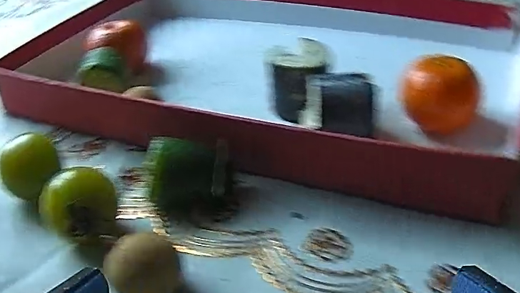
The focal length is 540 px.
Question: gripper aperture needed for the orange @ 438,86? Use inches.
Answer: approximately 1.7 in

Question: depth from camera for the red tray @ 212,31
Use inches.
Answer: approximately 16.1 in

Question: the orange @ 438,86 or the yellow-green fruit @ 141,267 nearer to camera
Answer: the yellow-green fruit

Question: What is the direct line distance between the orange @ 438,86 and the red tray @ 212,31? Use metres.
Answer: approximately 0.209 m

